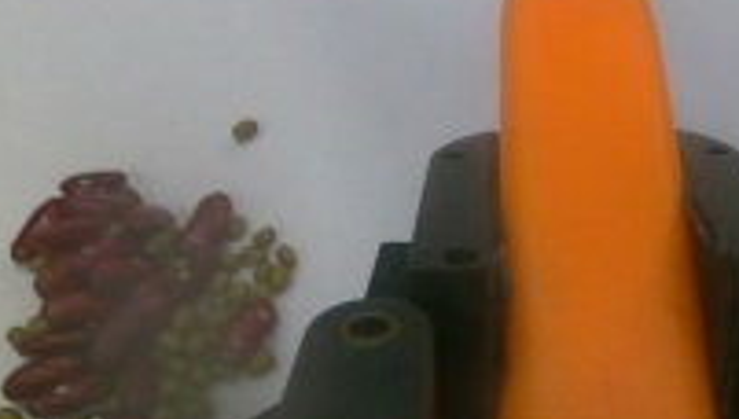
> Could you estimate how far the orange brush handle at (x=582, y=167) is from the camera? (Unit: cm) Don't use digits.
nine centimetres
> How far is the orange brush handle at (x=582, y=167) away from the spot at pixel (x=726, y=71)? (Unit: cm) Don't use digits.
twelve centimetres
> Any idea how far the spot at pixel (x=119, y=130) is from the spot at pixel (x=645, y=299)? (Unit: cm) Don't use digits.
fifteen centimetres
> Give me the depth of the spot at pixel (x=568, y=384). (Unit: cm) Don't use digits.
eight centimetres
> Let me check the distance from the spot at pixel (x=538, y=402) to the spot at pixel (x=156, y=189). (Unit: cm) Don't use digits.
thirteen centimetres
